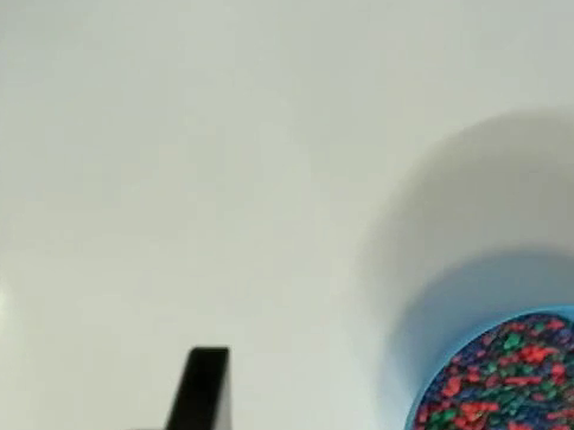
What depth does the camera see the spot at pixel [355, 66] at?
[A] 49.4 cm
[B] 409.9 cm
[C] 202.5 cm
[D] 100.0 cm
A
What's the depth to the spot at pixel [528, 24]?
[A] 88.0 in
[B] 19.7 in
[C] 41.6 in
B
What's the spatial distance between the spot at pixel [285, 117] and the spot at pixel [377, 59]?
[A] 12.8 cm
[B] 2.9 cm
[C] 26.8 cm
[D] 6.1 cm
D
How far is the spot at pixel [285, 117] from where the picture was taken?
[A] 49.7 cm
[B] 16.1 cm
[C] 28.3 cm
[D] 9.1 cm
A
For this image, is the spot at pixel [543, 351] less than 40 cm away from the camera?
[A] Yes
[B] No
B
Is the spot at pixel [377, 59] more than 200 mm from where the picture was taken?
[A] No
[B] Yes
B
